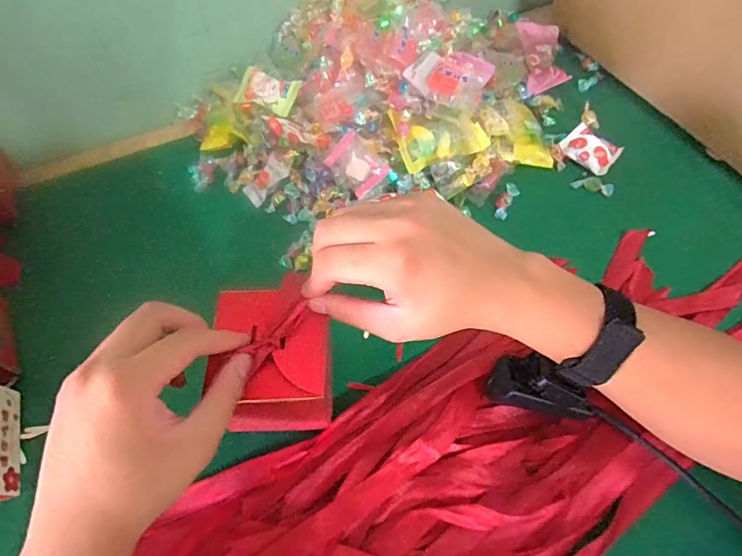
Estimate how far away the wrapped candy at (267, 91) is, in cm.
48.0
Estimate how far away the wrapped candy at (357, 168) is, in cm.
44.5
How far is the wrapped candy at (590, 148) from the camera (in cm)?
48.8
